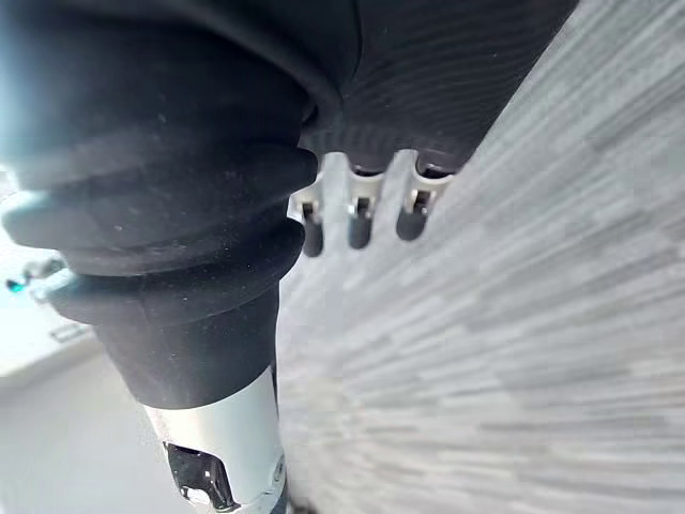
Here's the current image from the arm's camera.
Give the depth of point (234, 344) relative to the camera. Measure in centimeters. 6.5
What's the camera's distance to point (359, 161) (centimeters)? 12.8
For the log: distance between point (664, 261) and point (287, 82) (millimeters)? 599
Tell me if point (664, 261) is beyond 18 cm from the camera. Yes.
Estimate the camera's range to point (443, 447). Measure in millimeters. 1030
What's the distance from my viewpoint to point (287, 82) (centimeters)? 5.4
